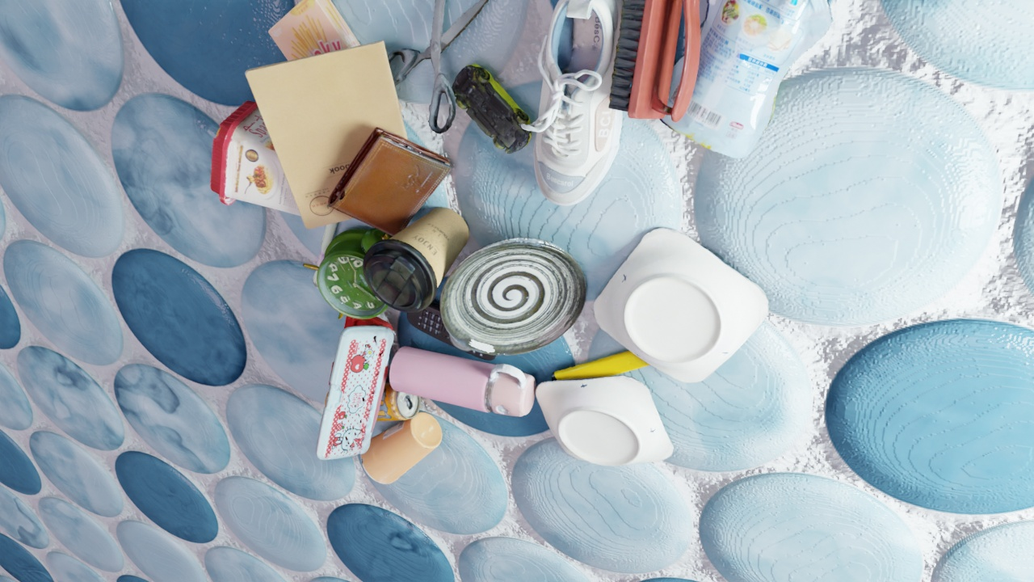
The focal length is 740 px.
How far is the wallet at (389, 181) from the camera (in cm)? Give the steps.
Opposite edges: (416, 143), (366, 224)
True size parallel to the image plane ≈ 11.0 cm
Size in the image = √((416 - 366)² + (224 - 143)²) = 95 px
Depth = focal length · true size / size in the image = 740 · 11.0 / 95 = 85.7 cm
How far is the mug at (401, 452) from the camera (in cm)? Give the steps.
Opposite edges: (366, 473), (435, 417)
True size parallel to the image plane ≈ 13.6 cm
Size in the image = √((435 - 366)² + (473 - 417)²) = 89 px
Depth = focal length · true size / size in the image = 740 · 13.6 / 89 = 113.1 cm
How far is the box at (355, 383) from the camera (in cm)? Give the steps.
Opposite edges: (370, 324), (341, 458)
True size parallel to the image plane ≈ 19.1 cm
Size in the image = √((370 - 341)² + (458 - 324)²) = 137 px
Depth = focal length · true size / size in the image = 740 · 19.1 / 137 = 103.2 cm
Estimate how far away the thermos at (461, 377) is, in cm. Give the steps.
Opposite edges: (389, 369), (535, 396)
True size parallel to the image plane ≈ 20.2 cm
Size in the image = √((535 - 389)² + (396 - 369)²) = 148 px
Depth = focal length · true size / size in the image = 740 · 20.2 / 148 = 101.0 cm
